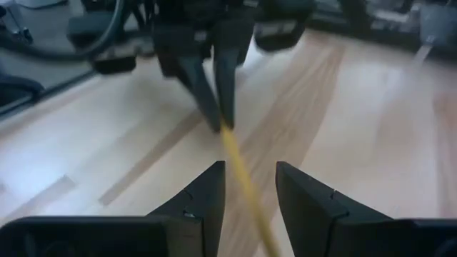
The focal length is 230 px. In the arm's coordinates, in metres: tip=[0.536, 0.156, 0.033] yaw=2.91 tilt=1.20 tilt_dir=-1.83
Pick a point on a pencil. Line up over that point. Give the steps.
Pencil: at (243, 175)
Where the gripper would land: (242, 216)
Error right in the picture ~ 0.002 m
Error up in the picture ~ 0.030 m
Picture right, in the arm's axes = (cos(yaw), sin(yaw)) = (cos(2.91), sin(2.91)) = (-0.973, 0.230)
Picture up, in the arm's axes = (-sin(yaw), cos(yaw)) = (-0.230, -0.973)
Move = error right * picture right + error up * picture up = 0.002 * (-0.973, 0.230) + 0.030 * (-0.230, -0.973) = (-0.009, -0.029) m
Goal = tip + move = (0.536, 0.156) + (-0.009, -0.029) = (0.527, 0.127) m
Length of the move = sqrt((-0.009)**2 + (-0.029)**2) = 0.030 m
Already lined up (within 0.02 m)? 0.030 >= 0.02, so no
